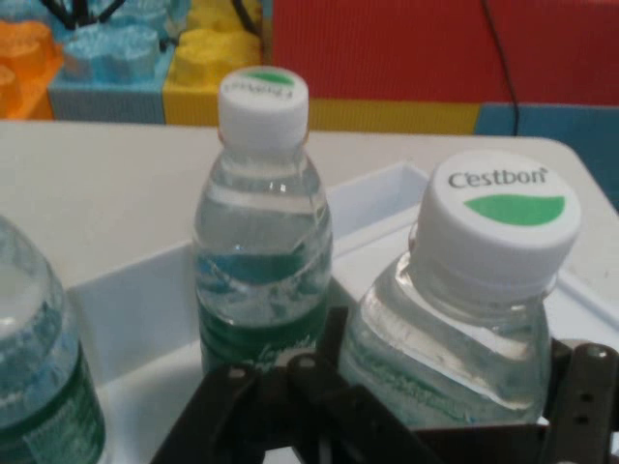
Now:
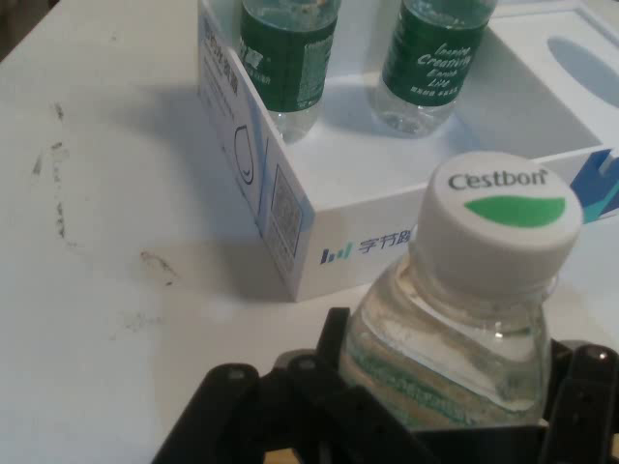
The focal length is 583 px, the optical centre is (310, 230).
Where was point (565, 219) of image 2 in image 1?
moved
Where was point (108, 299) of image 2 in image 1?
out of view
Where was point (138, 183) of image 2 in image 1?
out of view
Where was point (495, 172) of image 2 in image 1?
moved
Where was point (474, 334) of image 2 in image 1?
moved
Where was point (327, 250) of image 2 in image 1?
out of view
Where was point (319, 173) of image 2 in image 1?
out of view
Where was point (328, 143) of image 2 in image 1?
out of view
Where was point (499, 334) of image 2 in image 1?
moved
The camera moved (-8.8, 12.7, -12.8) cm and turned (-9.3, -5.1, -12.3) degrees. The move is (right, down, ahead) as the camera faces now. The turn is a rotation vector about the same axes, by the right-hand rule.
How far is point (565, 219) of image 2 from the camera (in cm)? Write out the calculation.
Match in image 1: it moved, so can't triangulate
Estimated depth ≈ 13.3 cm
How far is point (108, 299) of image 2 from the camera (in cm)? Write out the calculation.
Match in image 1: out of view, so can't triangulate
Estimated depth ≈ 31.5 cm
